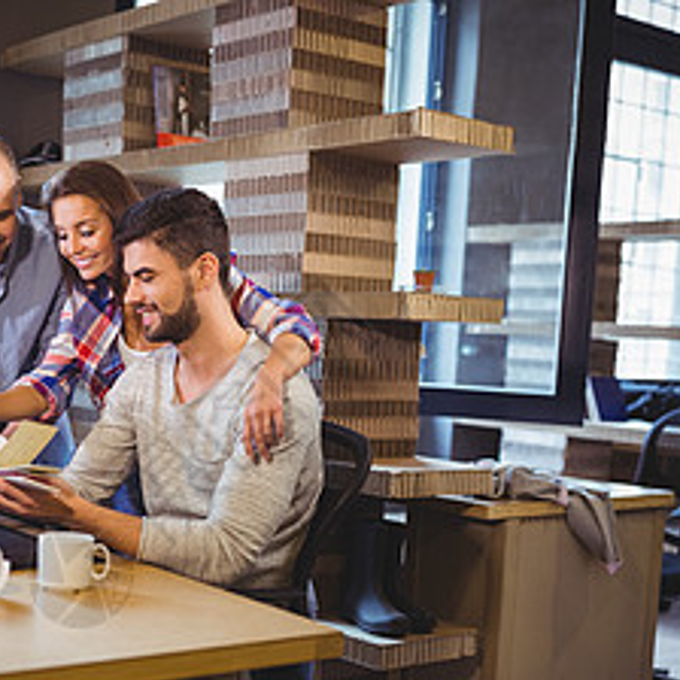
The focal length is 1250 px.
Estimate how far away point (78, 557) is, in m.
1.726
